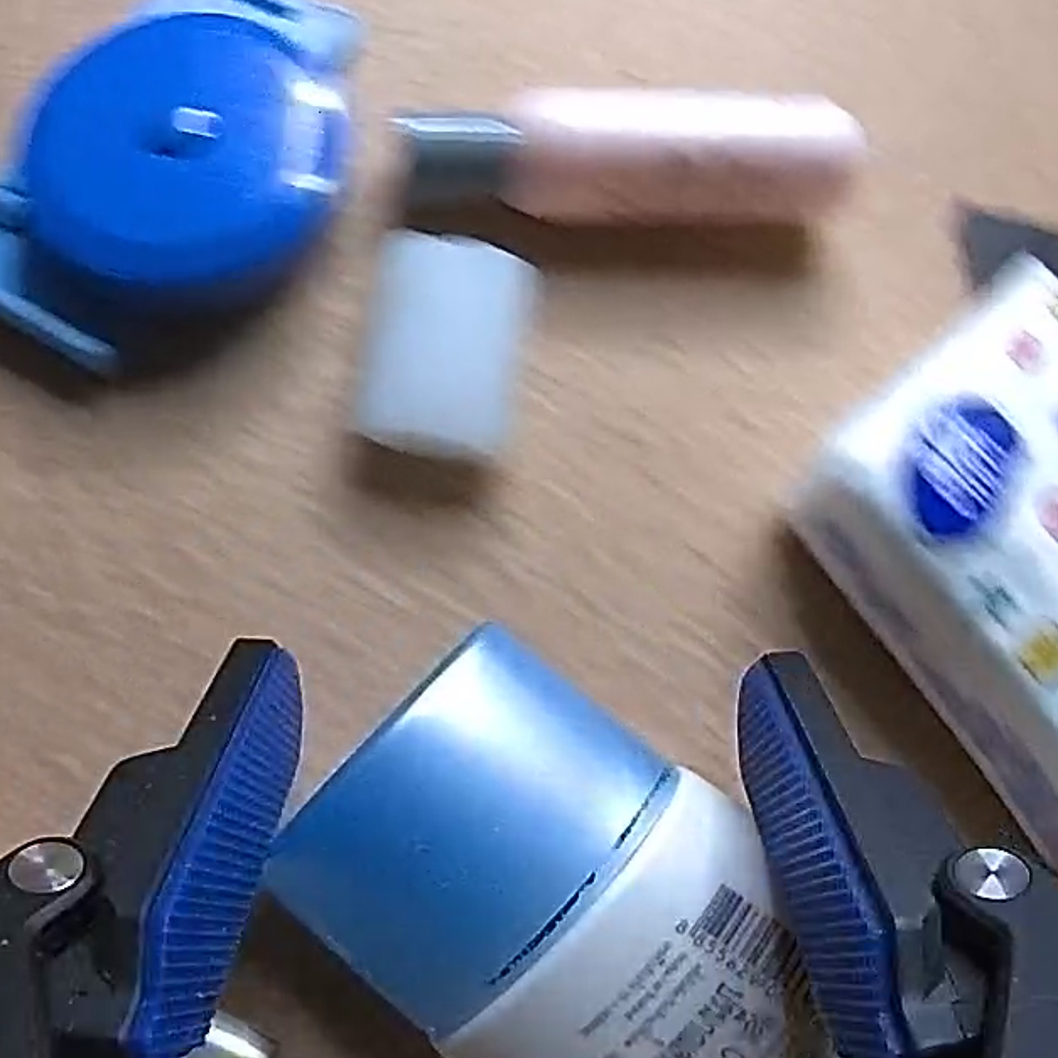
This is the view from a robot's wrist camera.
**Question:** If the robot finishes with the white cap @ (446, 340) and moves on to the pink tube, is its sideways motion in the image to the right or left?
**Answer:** right

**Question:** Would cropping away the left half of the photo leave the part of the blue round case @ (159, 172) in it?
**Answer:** no

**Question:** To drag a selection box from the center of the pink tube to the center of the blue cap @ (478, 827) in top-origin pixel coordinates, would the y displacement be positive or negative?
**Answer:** positive

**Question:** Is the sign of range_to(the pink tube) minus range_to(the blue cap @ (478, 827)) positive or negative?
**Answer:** positive

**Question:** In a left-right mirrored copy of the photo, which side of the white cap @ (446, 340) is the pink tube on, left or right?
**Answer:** left

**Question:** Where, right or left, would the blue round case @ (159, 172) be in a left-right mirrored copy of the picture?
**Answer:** right

